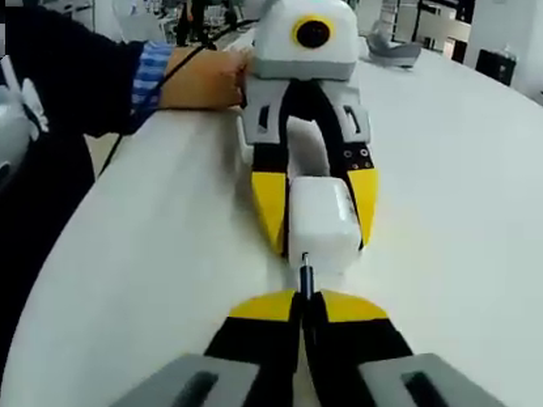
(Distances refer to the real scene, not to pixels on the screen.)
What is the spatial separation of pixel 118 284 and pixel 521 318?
0.831ft

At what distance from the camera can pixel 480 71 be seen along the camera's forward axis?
6.528 feet

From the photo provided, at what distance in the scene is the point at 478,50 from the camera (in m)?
2.179

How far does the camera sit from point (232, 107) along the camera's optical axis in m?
0.354

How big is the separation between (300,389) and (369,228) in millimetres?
103

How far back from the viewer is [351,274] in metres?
0.156

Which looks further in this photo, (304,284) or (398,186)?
(398,186)

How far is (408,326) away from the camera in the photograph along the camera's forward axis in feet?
0.413

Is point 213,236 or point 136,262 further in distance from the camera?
point 213,236

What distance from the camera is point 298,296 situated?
0.120 m

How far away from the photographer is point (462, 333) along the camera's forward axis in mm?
116

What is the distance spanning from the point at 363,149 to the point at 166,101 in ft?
0.911

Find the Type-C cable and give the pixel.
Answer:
(304,278)

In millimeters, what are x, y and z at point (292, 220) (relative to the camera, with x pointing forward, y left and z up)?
(146, -11, -9)

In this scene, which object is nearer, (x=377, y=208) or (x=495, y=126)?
(x=377, y=208)

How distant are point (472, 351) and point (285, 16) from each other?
0.772 feet

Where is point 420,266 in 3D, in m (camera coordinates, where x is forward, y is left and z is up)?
(0.157, -0.095, -0.043)

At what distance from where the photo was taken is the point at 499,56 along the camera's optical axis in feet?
5.539
